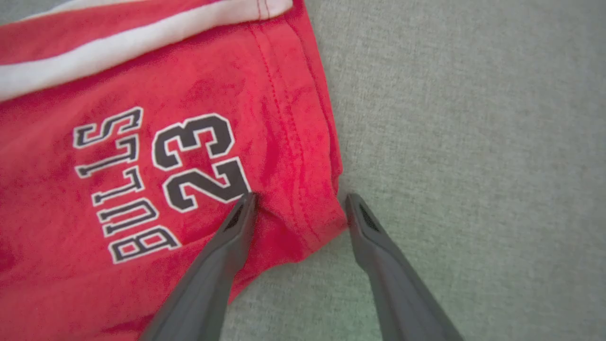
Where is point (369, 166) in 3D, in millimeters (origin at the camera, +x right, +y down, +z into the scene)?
(31, -10, 110)

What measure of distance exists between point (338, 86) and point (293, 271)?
9.2 cm

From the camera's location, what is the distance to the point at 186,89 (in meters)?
0.107

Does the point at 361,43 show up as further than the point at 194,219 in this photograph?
Yes

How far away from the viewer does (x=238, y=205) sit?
9.6cm

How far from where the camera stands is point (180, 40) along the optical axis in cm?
11.2

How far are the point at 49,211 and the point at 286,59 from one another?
0.130 metres

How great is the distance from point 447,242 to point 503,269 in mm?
30

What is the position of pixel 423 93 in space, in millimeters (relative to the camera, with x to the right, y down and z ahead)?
(61, -48, 116)

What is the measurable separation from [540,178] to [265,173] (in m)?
0.135

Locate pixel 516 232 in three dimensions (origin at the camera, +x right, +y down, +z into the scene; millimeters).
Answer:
(101, 21, 106)

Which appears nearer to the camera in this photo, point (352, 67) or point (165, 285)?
point (165, 285)

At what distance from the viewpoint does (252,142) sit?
0.106m

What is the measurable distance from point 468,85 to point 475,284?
0.322 ft

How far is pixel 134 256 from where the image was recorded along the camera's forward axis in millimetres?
97

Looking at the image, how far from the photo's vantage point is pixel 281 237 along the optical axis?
0.103 m

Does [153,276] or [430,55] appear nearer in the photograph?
[153,276]

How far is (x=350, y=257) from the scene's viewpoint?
10.4 cm

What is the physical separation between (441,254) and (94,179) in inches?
6.36

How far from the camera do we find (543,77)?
119 mm

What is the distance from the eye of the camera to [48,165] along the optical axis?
10.0 cm
